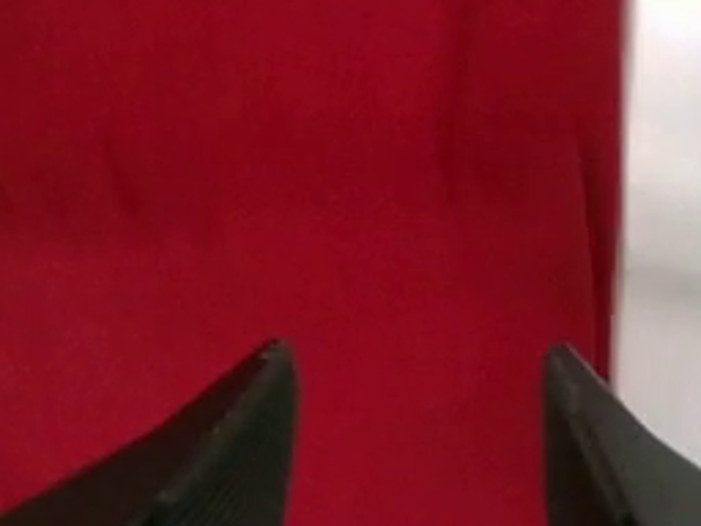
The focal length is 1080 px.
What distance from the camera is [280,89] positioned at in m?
0.284

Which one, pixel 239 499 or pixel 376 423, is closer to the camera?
pixel 239 499

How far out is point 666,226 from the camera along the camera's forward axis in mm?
262

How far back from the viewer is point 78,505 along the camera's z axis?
0.093 meters

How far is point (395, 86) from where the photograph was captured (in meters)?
0.271

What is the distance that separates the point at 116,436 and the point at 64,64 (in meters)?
0.120

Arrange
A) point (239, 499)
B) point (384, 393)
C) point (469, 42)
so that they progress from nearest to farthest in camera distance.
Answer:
point (239, 499), point (469, 42), point (384, 393)

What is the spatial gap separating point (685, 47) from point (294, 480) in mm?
172

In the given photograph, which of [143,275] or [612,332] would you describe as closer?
[612,332]

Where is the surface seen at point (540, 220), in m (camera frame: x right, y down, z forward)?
(0.049, -0.011, 0.272)

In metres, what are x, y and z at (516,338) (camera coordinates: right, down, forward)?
(0.045, 0.020, 0.288)

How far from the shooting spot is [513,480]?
0.995 ft

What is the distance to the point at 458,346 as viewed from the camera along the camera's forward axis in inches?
11.58

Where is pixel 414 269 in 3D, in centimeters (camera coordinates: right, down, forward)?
(1.8, 0.2, 29.0)

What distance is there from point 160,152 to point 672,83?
14.1 cm

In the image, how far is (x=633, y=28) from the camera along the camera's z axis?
0.809 ft

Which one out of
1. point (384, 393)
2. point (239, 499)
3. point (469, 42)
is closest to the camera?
point (239, 499)

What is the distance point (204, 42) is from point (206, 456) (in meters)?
0.201

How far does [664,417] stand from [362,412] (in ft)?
0.280

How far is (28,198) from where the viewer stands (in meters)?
0.331

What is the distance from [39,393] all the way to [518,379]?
0.528 ft

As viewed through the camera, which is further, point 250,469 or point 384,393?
point 384,393

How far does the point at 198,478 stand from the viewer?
98 millimetres
